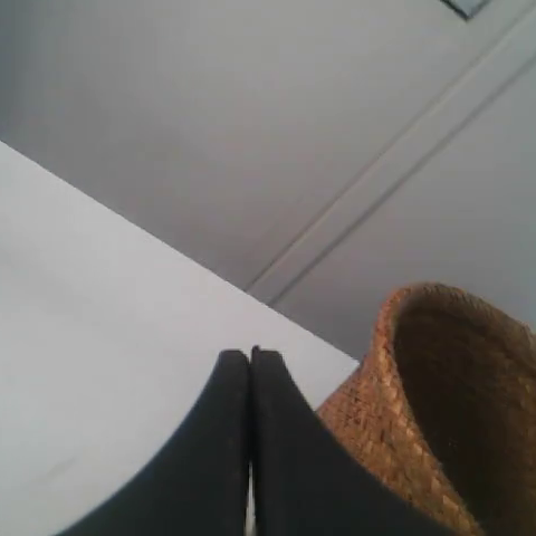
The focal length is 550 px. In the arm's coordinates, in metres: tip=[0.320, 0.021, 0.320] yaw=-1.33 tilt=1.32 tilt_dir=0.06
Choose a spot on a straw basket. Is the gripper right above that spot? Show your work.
Straw basket: pixel (467, 414)
Spot straight below the gripper: below the picture
Offset right in the picture ≈ 0.348 m
Offset up in the picture ≈ 0.219 m
Picture right, in the arm's axes = (cos(yaw), sin(yaw)) = (cos(-1.33), sin(-1.33)) = (0.238, -0.971)
Picture up, in the arm's axes = (-sin(yaw), cos(yaw)) = (0.971, 0.238)
Move = offset right · picture right + offset up · picture up = 0.348 · (0.238, -0.971) + 0.219 · (0.971, 0.238) = (0.295, -0.286) m
New position = tip + move = (0.320, 0.021) + (0.295, -0.286) = (0.615, -0.265) m
Length of the move = √(0.295² + (-0.286)²) = 0.411 m
Lined up (within 0.02 m)? 0.411 ≥ 0.02, so no
